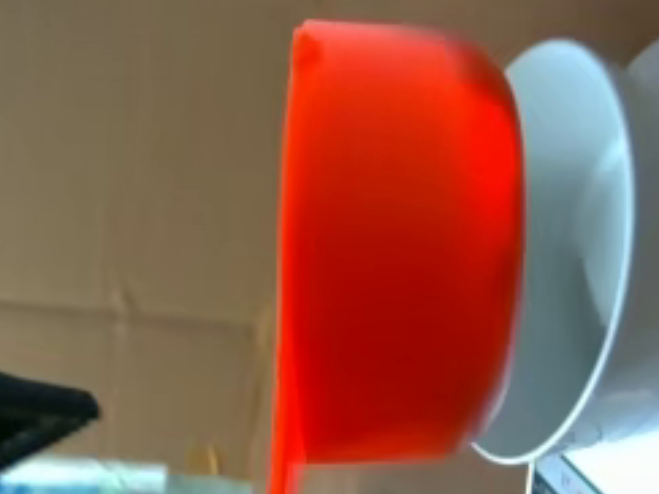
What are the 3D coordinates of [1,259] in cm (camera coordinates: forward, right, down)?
(101.7, -38.9, 1.5)

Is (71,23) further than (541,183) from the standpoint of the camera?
Yes

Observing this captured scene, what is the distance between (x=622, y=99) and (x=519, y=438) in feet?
0.343

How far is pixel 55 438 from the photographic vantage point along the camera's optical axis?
382 mm

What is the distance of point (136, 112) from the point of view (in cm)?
100.6

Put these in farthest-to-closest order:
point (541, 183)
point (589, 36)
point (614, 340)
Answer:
1. point (589, 36)
2. point (541, 183)
3. point (614, 340)

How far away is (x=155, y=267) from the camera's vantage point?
105.2 centimetres

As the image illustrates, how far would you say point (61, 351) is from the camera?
1.056 m

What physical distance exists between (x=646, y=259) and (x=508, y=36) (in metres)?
0.311

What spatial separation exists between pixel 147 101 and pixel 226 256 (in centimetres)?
20.4

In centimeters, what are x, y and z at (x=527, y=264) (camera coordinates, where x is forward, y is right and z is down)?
(31.5, 6.9, 0.7)

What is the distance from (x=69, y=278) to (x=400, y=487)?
1.968 feet

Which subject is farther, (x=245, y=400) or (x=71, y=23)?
(x=245, y=400)

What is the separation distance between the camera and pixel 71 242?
102.7 centimetres

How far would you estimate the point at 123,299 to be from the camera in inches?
41.48

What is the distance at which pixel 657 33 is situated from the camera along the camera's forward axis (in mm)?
356

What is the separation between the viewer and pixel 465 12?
56.0cm

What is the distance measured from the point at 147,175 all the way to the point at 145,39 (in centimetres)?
15.2

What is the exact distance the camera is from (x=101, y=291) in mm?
1047

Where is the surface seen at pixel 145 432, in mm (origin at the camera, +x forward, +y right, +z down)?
(1099, -237, 238)

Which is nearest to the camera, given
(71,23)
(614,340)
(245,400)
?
(614,340)

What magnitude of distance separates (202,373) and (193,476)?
0.478ft

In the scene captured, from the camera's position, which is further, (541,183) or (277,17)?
(277,17)
